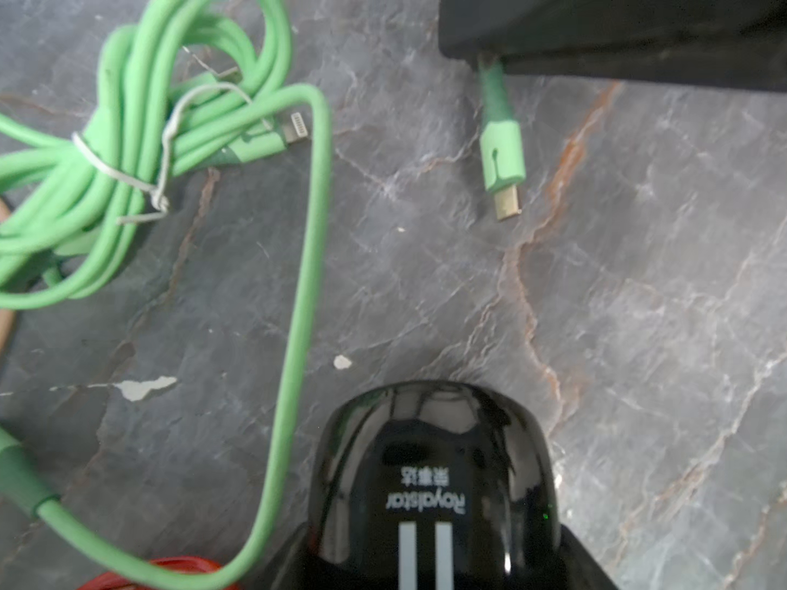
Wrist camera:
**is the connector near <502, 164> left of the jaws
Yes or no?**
no

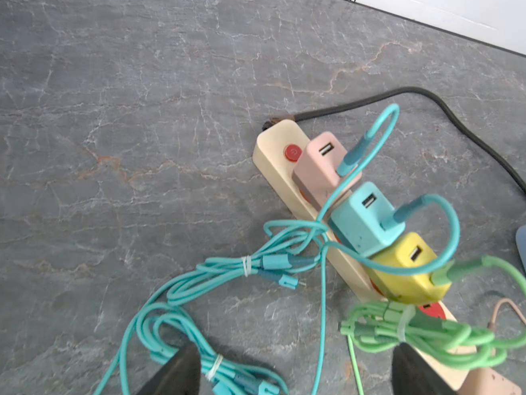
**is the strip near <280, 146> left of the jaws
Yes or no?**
yes

